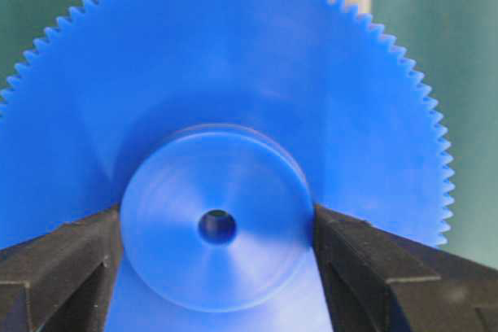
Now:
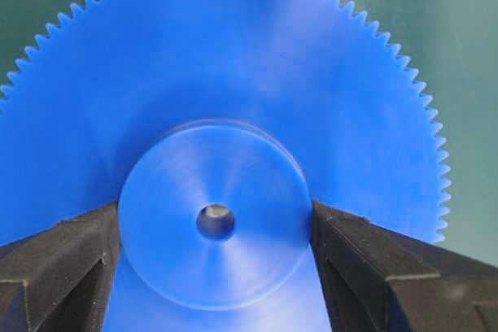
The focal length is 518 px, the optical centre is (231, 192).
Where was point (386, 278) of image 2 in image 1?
on the gripper
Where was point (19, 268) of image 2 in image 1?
on the gripper
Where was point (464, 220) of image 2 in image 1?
out of view
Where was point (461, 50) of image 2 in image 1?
out of view
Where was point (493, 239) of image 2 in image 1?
out of view
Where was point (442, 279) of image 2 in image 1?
on the gripper
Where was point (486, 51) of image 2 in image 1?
out of view
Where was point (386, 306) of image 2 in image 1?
on the gripper
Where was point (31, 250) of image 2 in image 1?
on the gripper
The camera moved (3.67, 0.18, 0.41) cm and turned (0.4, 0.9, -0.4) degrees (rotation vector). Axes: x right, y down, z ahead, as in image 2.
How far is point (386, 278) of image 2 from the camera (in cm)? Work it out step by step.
Match in image 1: it moves with the camera, so can't triangulate
Depth ≈ 9.8 cm
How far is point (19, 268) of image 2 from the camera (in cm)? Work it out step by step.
Match in image 1: it moves with the camera, so can't triangulate
Depth ≈ 10.6 cm
